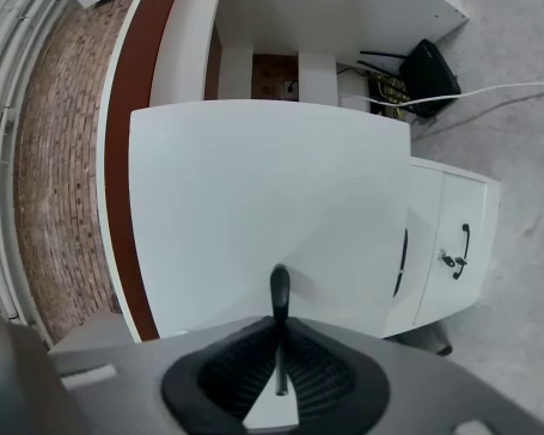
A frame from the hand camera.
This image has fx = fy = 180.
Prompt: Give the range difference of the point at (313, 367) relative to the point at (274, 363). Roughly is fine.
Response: about -1 in

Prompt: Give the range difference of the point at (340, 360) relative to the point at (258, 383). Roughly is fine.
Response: about -1 in

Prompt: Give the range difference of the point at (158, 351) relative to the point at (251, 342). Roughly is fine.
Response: about -1 in

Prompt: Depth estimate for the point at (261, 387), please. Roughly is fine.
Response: about 3 in

